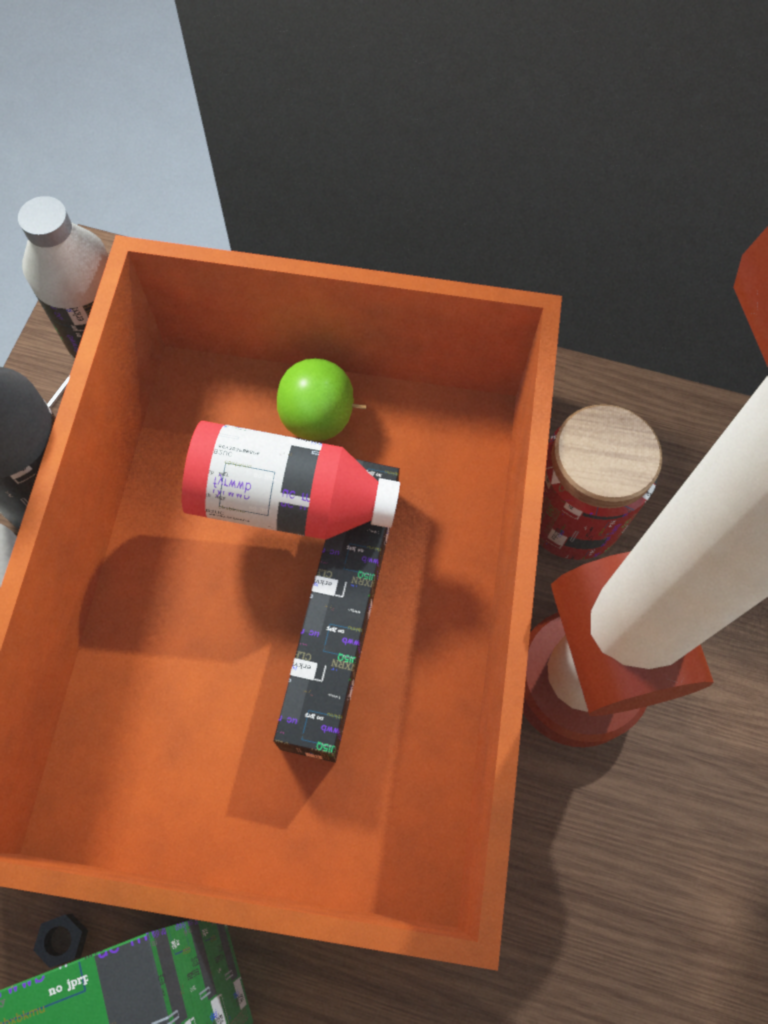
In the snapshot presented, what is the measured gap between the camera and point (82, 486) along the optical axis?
575 millimetres

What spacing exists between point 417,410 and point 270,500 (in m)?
0.181

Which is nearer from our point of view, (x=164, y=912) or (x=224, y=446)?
(x=164, y=912)

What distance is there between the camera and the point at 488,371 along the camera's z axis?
0.663 metres

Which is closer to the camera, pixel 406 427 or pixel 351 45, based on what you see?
pixel 406 427

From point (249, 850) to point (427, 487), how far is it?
278 mm

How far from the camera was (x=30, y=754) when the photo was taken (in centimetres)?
55.5

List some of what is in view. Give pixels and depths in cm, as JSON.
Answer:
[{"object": "box", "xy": [333, 637], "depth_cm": 57.0}, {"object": "bottle", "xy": [281, 483], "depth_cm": 54.5}]

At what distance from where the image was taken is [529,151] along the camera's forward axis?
0.873 meters

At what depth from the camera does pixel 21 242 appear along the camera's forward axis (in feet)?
6.023

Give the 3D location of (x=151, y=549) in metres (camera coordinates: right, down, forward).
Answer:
(-0.167, 0.027, 0.639)

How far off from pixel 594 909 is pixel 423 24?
2.350 ft

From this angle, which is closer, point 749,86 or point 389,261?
point 749,86

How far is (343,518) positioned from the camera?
557 mm

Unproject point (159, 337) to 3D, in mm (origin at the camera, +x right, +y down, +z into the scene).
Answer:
(-172, -134, 684)

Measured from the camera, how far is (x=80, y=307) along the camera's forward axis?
2.012 feet

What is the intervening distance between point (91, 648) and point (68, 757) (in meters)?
0.073

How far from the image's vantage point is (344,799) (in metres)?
0.578
